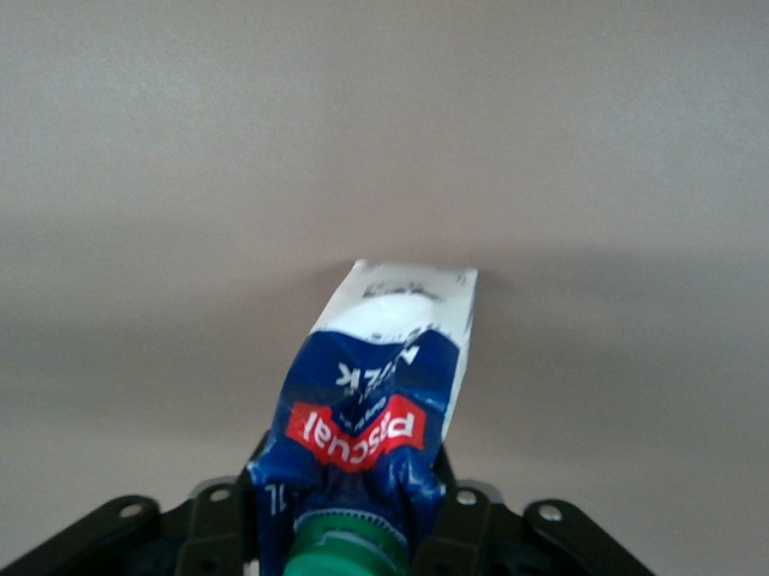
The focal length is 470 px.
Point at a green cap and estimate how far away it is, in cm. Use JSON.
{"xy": [338, 543], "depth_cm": 9.8}
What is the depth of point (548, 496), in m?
0.346
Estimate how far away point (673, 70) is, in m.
0.272
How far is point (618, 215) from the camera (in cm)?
29.4
